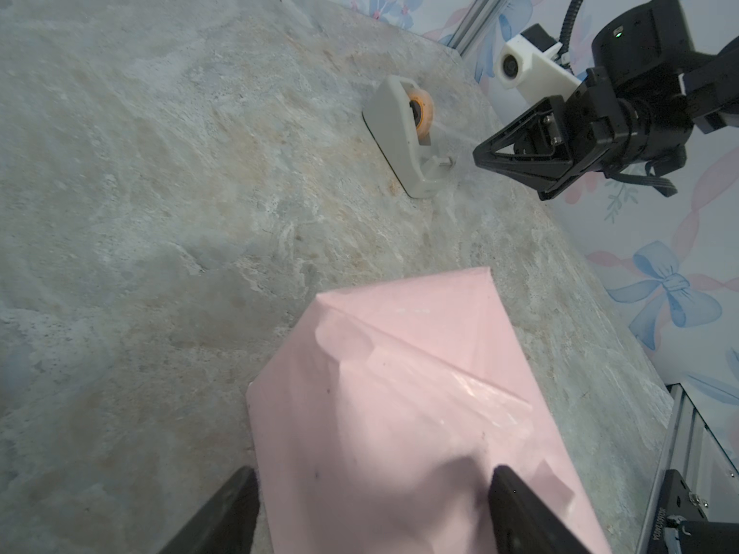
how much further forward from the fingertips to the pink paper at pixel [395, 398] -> In the pointing direction, the distance still to close between the jaws and the pink paper at pixel [395, 398] is 0.7 cm.
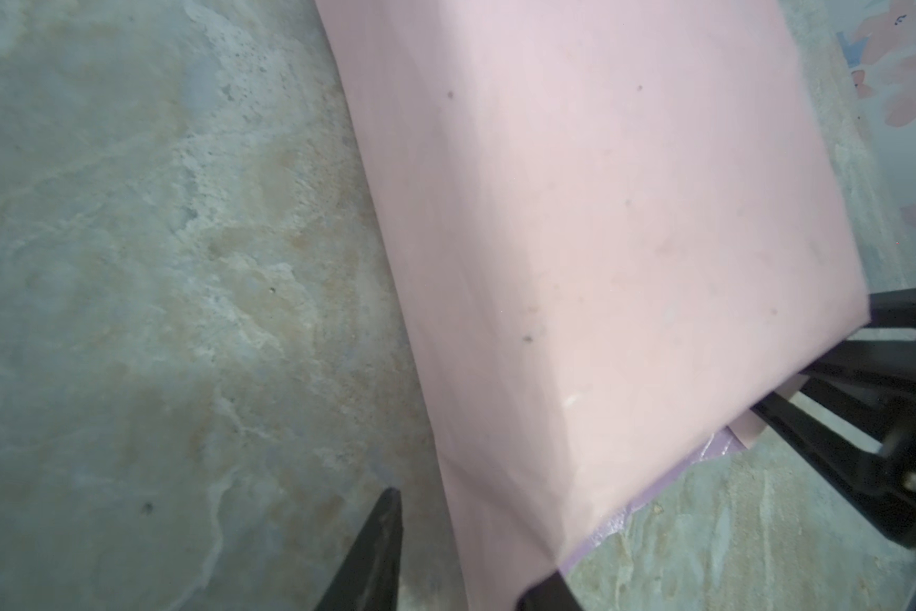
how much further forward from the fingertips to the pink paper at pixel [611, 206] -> In the pointing direction, the distance still to close between the jaws and the pink paper at pixel [611, 206] is 1.1 cm.
